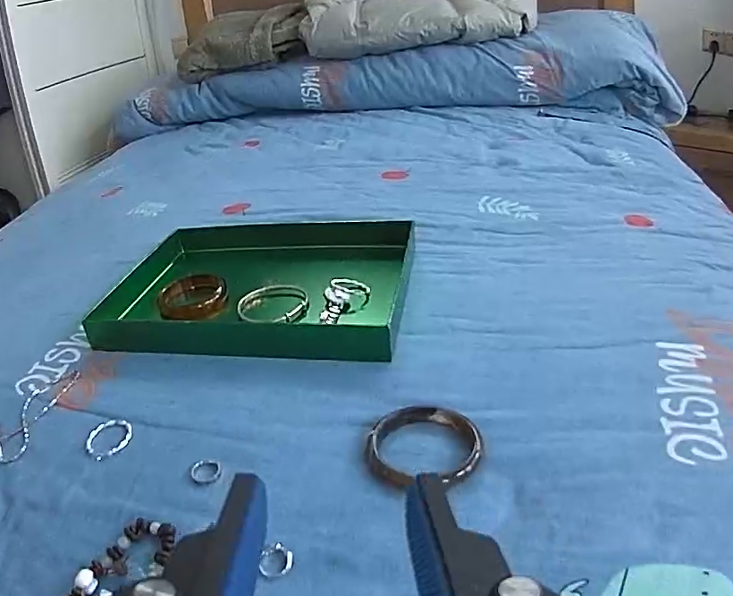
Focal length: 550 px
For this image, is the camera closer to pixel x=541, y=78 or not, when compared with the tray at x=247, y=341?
no
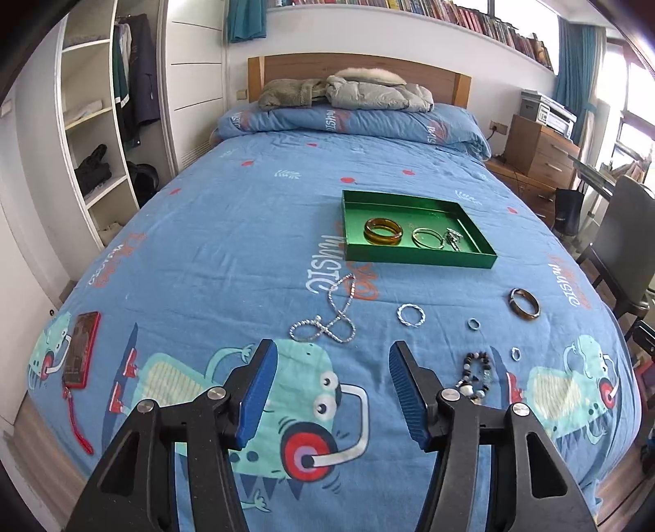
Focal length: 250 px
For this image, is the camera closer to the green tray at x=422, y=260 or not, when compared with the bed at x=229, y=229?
yes
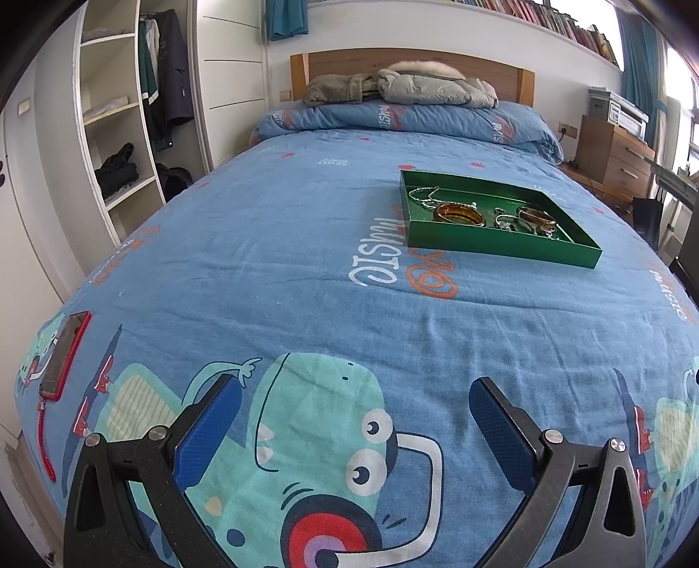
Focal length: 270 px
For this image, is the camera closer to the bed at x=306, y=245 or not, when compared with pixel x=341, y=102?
yes
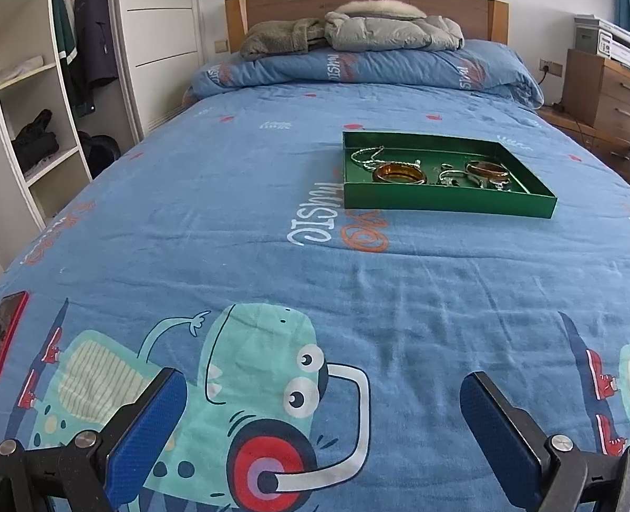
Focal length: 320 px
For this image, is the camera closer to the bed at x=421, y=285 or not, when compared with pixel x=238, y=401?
no
